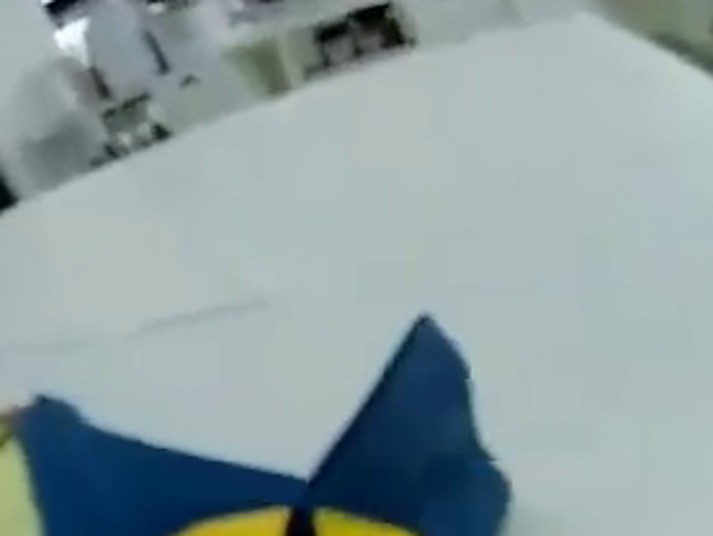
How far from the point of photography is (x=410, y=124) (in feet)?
1.995

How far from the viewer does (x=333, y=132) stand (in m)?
0.673

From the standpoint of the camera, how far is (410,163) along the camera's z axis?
0.519 metres

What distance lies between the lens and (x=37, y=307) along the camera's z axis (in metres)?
0.545

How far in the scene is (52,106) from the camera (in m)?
2.337

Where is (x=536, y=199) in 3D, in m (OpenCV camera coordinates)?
(0.137, -0.050, 0.390)

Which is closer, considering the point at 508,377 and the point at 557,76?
the point at 508,377

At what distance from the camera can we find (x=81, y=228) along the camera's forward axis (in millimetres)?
733

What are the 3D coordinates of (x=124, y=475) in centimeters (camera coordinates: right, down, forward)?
(-13.4, 12.4, 28.1)

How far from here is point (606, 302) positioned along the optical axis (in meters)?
0.280

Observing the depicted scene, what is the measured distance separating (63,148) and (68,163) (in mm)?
102

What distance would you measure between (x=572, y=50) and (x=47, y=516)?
2.521 ft

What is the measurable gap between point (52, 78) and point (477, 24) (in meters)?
2.018

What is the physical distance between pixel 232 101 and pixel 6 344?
198.5 centimetres

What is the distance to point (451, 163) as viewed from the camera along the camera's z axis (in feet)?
1.594

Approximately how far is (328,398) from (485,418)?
0.091m

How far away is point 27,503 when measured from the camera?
27.6 centimetres

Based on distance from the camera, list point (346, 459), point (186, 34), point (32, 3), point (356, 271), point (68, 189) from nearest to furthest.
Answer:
point (346, 459) < point (356, 271) < point (68, 189) < point (186, 34) < point (32, 3)

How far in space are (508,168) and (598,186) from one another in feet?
0.293

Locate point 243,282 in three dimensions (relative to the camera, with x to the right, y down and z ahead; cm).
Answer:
(-9.2, 1.2, 43.3)

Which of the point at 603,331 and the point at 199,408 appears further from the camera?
the point at 199,408

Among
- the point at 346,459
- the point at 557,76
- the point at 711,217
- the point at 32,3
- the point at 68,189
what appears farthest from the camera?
the point at 32,3

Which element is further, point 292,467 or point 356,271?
point 356,271
